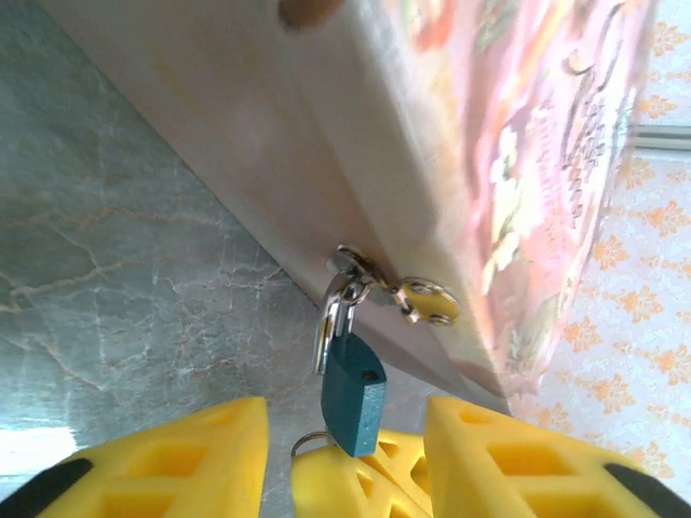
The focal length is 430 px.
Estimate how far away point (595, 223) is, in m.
0.186
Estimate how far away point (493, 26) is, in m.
0.071
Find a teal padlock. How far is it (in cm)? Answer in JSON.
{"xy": [353, 383], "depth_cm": 10.5}
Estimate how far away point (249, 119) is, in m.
0.078
